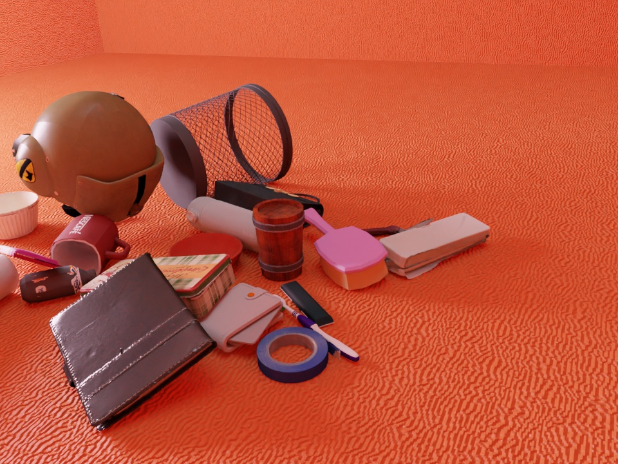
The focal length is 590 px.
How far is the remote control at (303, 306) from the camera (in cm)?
85.9
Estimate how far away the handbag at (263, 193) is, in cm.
116.0
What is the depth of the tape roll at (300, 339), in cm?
74.7
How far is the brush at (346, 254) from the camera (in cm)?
97.2
